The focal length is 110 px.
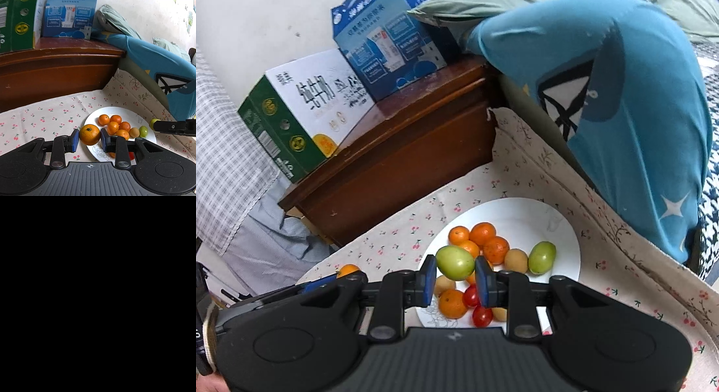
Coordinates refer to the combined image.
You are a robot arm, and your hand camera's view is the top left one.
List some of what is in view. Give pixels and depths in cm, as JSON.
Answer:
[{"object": "white plate", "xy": [120, 110], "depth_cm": 35.5}, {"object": "green fruit", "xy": [143, 131], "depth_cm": 28.1}, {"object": "cherry-print cloth", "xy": [37, 120], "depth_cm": 26.4}, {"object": "apricot", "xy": [134, 132], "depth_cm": 27.6}, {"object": "brown wooden cabinet", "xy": [54, 72], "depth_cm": 31.0}, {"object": "green carton", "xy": [13, 25], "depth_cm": 16.4}]

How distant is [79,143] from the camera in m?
0.247

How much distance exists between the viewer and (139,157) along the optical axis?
0.239 ft

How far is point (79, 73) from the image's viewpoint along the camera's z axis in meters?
0.360

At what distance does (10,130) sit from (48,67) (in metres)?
0.204

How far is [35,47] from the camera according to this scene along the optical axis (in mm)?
243

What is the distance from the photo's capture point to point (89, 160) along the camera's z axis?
216mm

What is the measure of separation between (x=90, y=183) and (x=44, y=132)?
241 millimetres

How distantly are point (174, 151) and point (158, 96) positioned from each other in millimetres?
182

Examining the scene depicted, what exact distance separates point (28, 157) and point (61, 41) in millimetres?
393

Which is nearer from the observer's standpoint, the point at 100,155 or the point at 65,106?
the point at 100,155

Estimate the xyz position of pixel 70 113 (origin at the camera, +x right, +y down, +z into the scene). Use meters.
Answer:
(-0.079, 0.045, 0.313)

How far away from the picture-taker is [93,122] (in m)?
0.296

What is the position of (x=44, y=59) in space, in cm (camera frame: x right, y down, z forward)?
(-14.3, -10.7, 27.0)

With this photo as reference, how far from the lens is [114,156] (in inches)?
8.61

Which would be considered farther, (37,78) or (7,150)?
(37,78)

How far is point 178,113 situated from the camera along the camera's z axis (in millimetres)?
252

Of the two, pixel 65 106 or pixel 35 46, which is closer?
pixel 35 46
